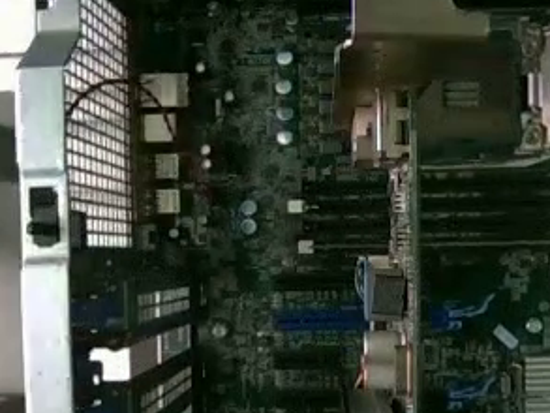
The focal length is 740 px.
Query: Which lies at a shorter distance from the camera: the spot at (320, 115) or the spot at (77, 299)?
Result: spot at (77, 299)
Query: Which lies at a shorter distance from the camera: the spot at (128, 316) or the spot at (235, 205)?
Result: spot at (128, 316)
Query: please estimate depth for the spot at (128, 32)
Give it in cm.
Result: 37.2
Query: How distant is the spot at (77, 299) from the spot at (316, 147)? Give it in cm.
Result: 16.3
